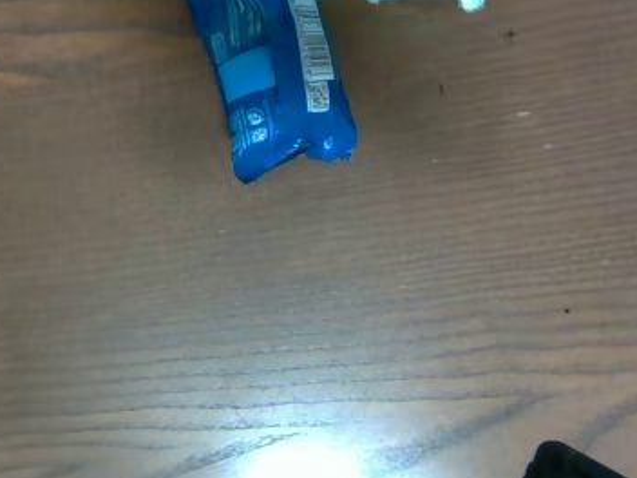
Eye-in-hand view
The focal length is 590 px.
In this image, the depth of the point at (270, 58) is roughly 23.5 cm.
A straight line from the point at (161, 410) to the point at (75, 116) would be 14.3 cm long.
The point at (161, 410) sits 26.9 cm from the camera.
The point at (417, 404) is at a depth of 27.9 cm.
